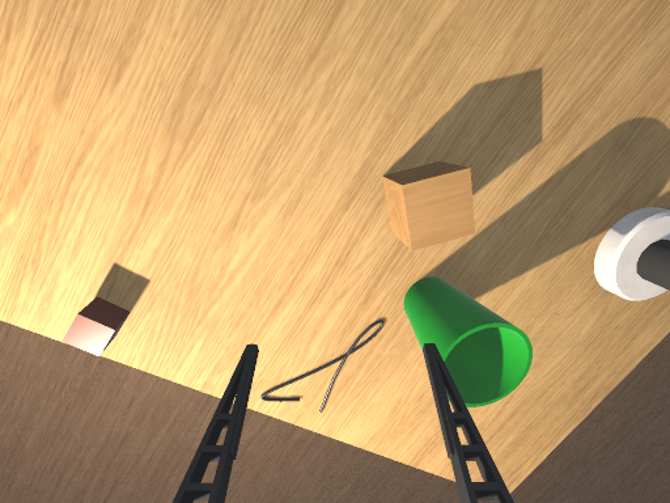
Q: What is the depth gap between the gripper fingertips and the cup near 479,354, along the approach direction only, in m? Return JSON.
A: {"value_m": 0.077}
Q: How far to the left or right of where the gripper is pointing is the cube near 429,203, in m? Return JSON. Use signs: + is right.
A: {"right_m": 0.062}
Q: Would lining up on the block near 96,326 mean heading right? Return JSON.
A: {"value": false}
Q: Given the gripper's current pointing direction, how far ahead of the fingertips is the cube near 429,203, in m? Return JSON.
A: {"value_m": 0.119}
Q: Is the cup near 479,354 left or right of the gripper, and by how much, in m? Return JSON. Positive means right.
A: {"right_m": 0.113}
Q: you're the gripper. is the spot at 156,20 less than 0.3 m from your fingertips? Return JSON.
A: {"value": true}
